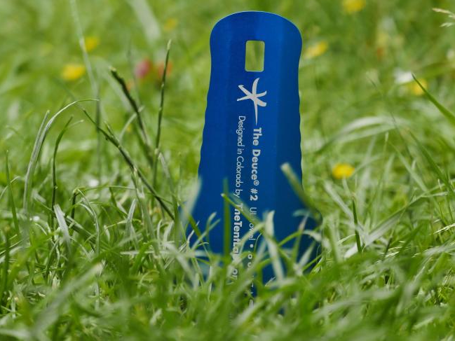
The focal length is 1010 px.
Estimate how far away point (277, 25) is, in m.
0.515
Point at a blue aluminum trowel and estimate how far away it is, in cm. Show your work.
Pixel: (252, 141)
Opposite edges: (252, 288), (254, 13)
Apparent span = √((254 − 252)² + (288 − 13)²) = 275 px
Physical span ≈ 14.2 cm
Distance from the camera = focal length × physical span ÷ apparent span = 1010 × 14.2 ÷ 275 = 52.2 cm
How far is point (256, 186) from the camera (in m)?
0.519
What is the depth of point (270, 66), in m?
0.517
